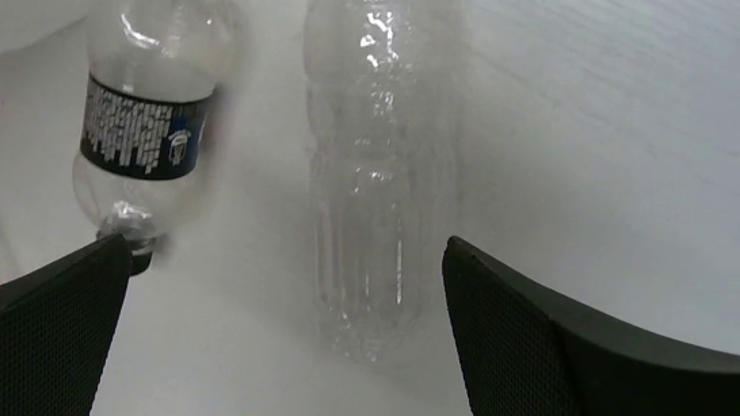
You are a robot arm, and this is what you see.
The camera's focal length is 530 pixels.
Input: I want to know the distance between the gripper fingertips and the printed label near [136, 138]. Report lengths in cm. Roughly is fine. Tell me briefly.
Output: Right now, the printed label near [136, 138] is 12 cm from the gripper tips.
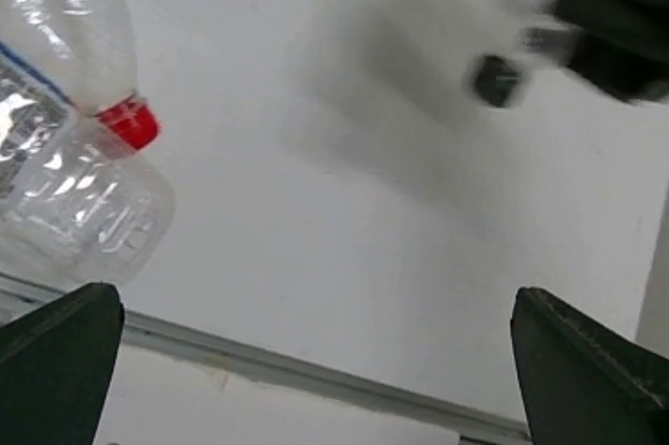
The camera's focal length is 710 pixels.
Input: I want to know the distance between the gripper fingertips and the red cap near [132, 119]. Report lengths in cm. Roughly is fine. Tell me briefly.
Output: Right now, the red cap near [132, 119] is 24 cm from the gripper tips.
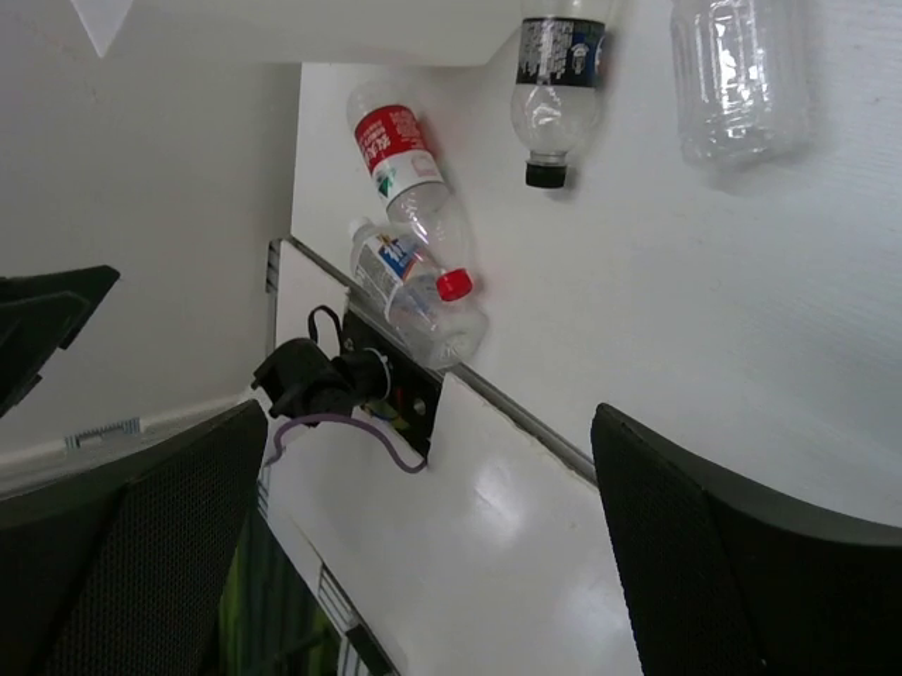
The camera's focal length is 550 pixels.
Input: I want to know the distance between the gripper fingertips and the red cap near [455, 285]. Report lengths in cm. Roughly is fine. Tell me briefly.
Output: Right now, the red cap near [455, 285] is 36 cm from the gripper tips.
